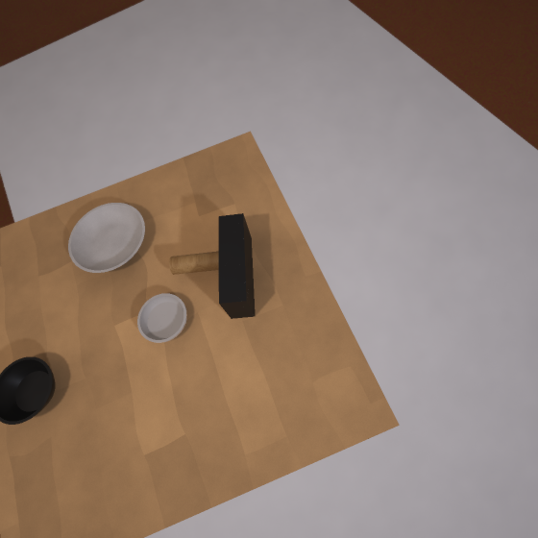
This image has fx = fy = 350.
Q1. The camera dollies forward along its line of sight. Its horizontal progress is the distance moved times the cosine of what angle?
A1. approximately 65 deg

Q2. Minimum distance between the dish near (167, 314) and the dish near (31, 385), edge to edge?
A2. approximately 8.9 centimetres

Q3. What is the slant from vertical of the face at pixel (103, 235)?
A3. approximately 90 deg

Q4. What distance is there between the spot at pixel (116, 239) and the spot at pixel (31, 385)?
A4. approximately 17.4 centimetres

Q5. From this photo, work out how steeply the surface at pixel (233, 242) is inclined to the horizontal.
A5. approximately 0 deg

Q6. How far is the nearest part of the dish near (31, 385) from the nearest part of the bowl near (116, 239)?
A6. approximately 9.7 centimetres

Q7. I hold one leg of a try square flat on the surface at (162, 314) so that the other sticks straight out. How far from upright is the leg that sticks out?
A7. approximately 0 deg

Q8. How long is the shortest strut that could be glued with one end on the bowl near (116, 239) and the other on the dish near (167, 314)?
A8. approximately 5.2 centimetres

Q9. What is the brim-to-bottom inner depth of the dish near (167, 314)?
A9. approximately 1.0 centimetres

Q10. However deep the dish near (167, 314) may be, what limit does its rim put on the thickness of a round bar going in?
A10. approximately 4.7 centimetres

